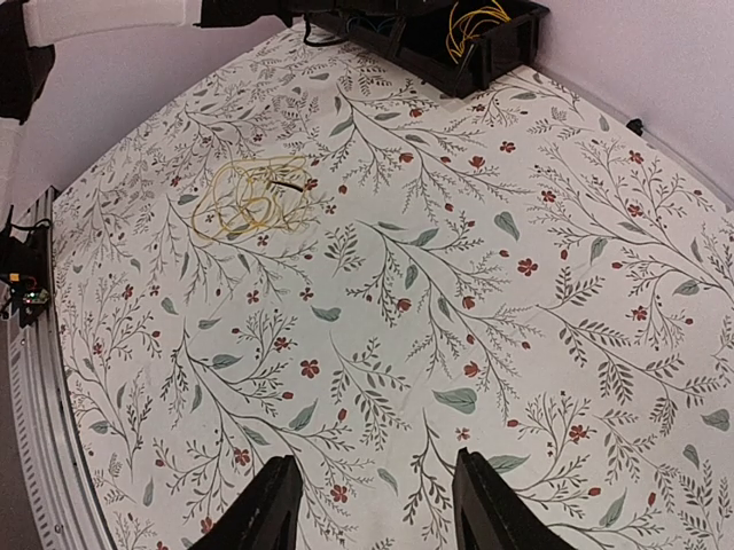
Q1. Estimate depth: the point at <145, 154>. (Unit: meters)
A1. That's 0.528 m.

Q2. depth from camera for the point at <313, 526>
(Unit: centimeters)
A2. The camera is 25.2 cm from the point at <313, 526>.

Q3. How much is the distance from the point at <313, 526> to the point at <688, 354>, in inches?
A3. That's roughly 13.0 in.

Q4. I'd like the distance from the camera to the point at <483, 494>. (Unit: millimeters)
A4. About 72 mm from the camera.

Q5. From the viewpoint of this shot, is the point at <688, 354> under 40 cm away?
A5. yes

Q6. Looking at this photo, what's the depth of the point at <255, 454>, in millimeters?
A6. About 287 mm from the camera.

